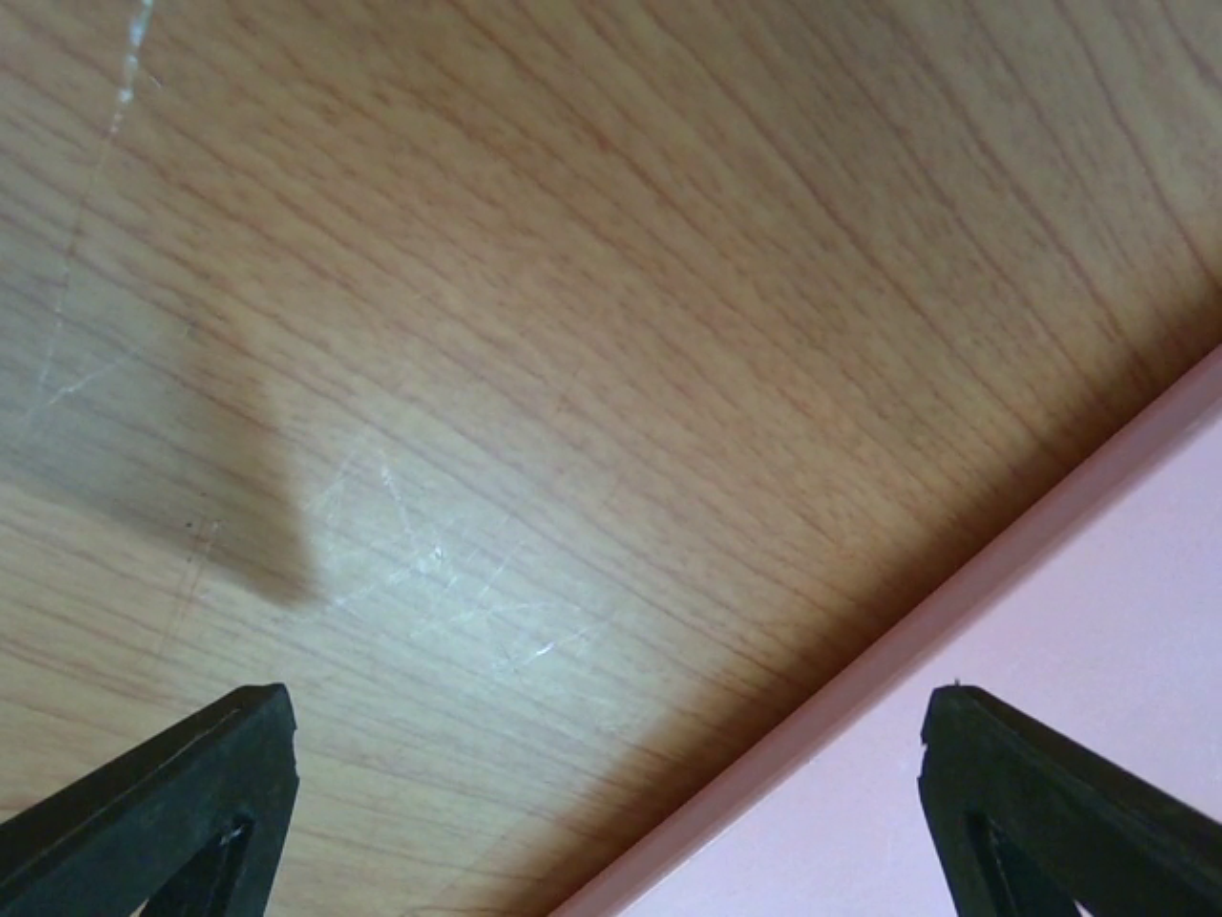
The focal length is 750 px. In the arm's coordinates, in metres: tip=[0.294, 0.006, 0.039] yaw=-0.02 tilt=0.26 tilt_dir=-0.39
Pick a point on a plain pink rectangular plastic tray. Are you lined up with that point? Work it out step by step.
Plain pink rectangular plastic tray: at (1083, 616)
Where the gripper would land: (567, 596)
Gap right in the picture ≈ 0.103 m
Gap up in the picture ≈ -0.024 m
Picture right, in the arm's axes = (cos(yaw), sin(yaw)) = (cos(-0.02), sin(-0.02)) = (1.000, -0.020)
Picture up, in the arm's axes = (-sin(yaw), cos(yaw)) = (0.020, 1.000)
Move = gap right * picture right + gap up * picture up = 0.103 * (1.000, -0.020) + (-0.024) * (0.020, 1.000) = (0.103, -0.026) m
New position = tip + move = (0.294, 0.006) + (0.103, -0.026) = (0.397, -0.020) m
Length of the move = sqrt(0.103^2 + (-0.026)^2) = 0.106 m
Lined up (within 0.02 m)? 0.106 >= 0.02, so no
